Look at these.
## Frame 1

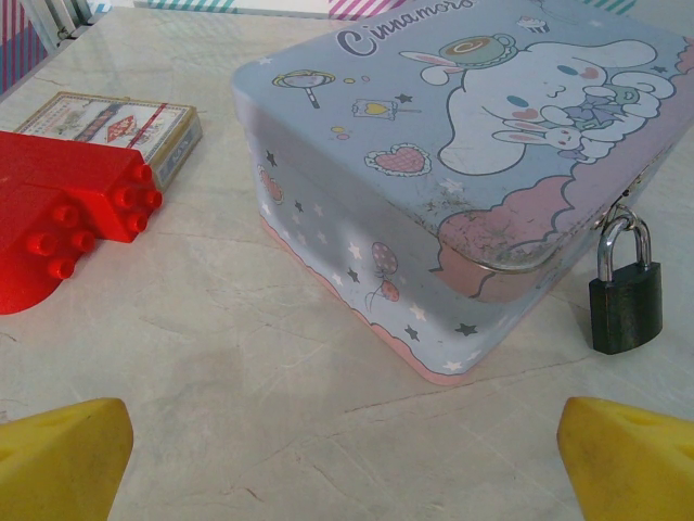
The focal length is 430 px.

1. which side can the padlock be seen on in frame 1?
right
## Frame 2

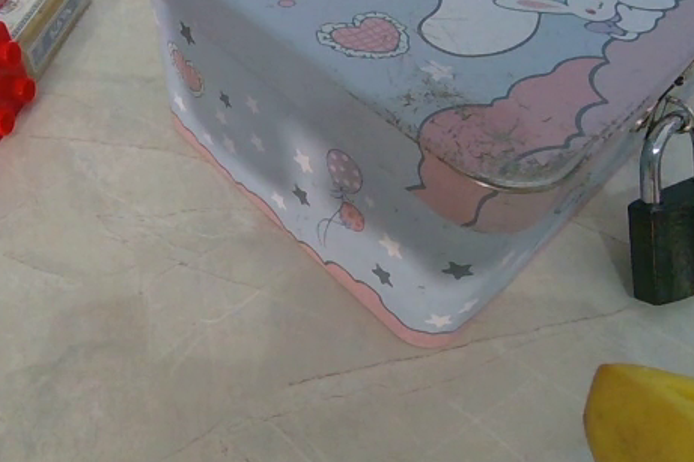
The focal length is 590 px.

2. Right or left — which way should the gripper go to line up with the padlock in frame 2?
right
